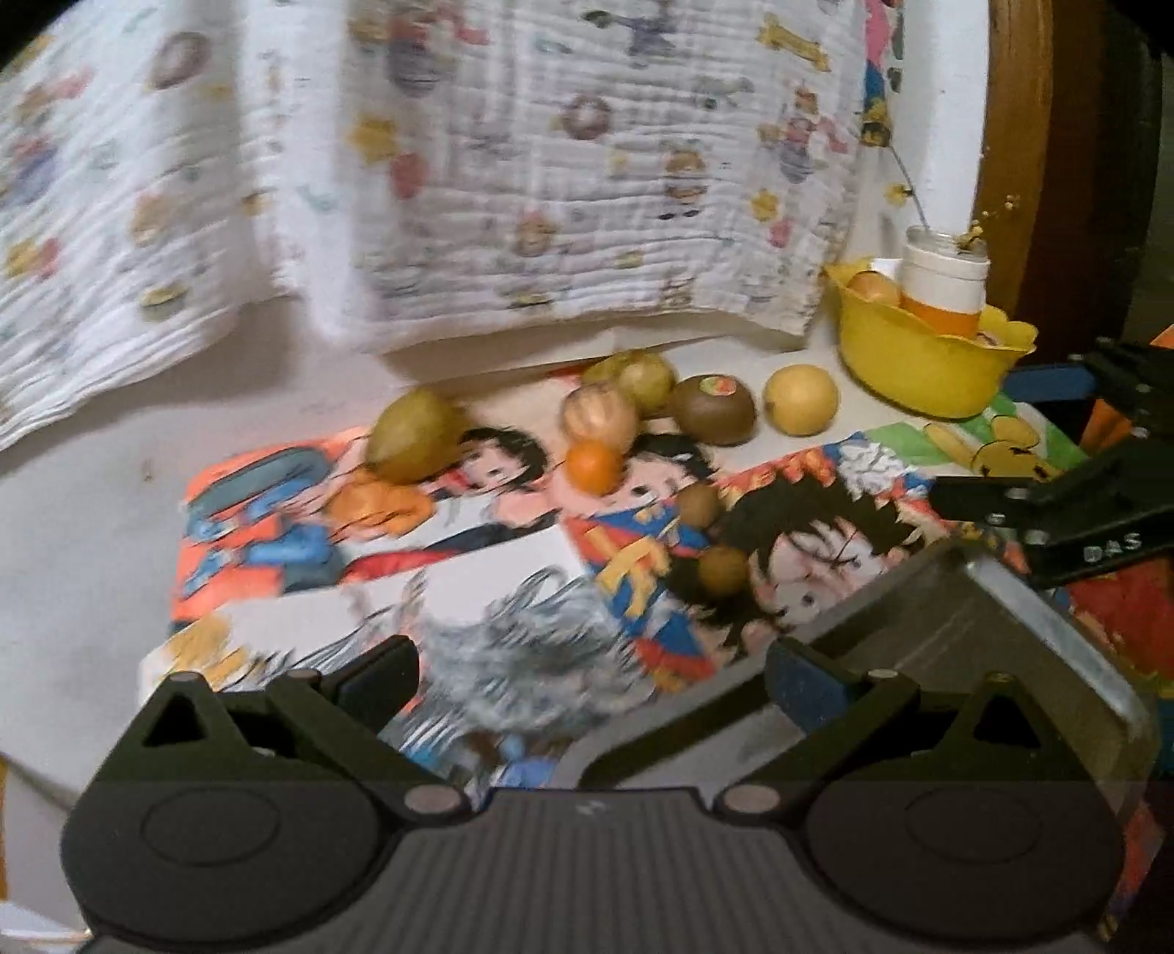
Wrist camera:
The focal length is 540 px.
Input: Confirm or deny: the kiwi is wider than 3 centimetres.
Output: Yes
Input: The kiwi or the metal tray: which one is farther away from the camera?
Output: kiwi
